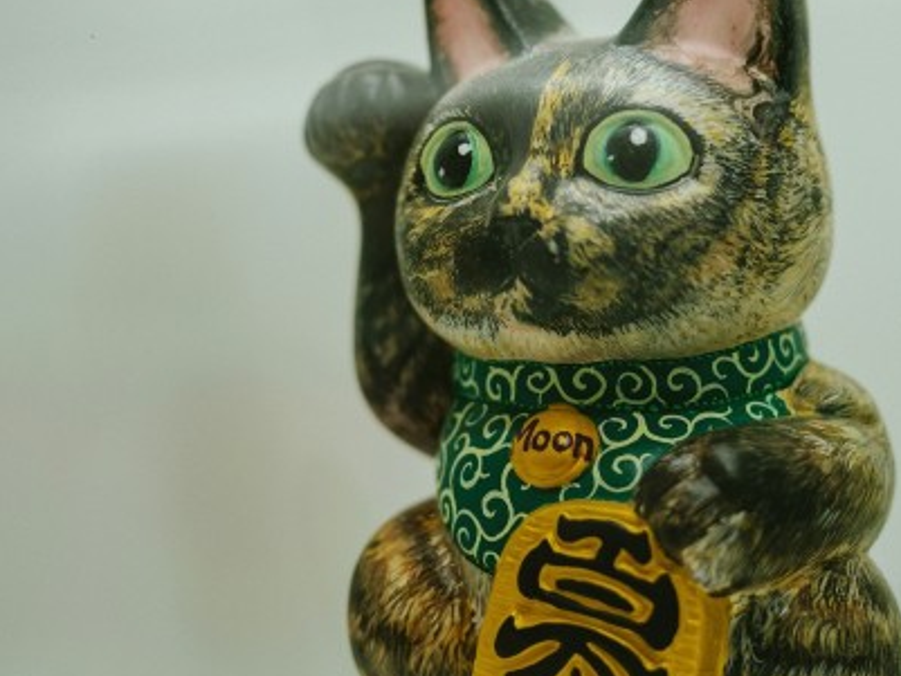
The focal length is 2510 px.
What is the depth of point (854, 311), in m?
0.98
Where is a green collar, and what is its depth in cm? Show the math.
Location: (639, 380)
Edges: (454, 389), (805, 362)
Span in pixels = sqrt((805 - 454)^2 + (389 - 362)^2) = 352 px
Actual span: about 11.1 cm
Distance = focal length * actual span / span in pixels = 2510 * 11.1 / 352 = 79.2 cm
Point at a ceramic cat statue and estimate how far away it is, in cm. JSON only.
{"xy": [612, 423], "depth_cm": 78.9}
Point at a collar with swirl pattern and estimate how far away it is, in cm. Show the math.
Location: (589, 430)
Edges: (441, 479), (805, 353)
Span in pixels = sqrt((805 - 441)^2 + (479 - 353)^2) = 385 px
Actual span: about 12.1 cm
Distance = focal length * actual span / span in pixels = 2510 * 12.1 / 385 = 78.9 cm
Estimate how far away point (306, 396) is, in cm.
99.0
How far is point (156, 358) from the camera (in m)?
0.90
